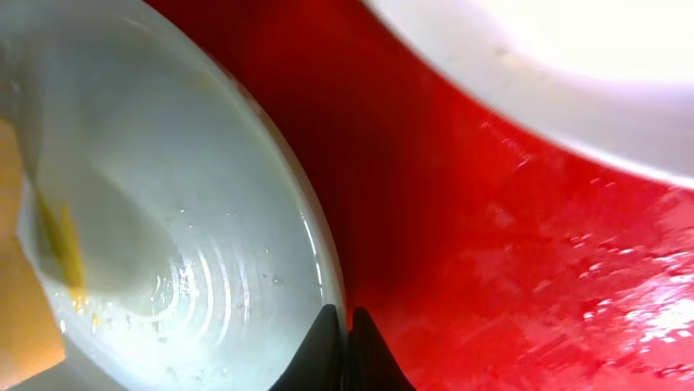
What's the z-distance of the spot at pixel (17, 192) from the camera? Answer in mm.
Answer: 129 mm from the camera.
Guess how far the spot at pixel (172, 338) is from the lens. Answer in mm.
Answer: It's about 132 mm away.
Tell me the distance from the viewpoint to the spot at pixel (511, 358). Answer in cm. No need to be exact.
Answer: Close to 9 cm.
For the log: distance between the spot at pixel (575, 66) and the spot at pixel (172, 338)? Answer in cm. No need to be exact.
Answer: My estimate is 15 cm.
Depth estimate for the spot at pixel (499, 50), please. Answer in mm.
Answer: Close to 67 mm.
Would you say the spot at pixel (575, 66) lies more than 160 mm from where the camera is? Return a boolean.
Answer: false
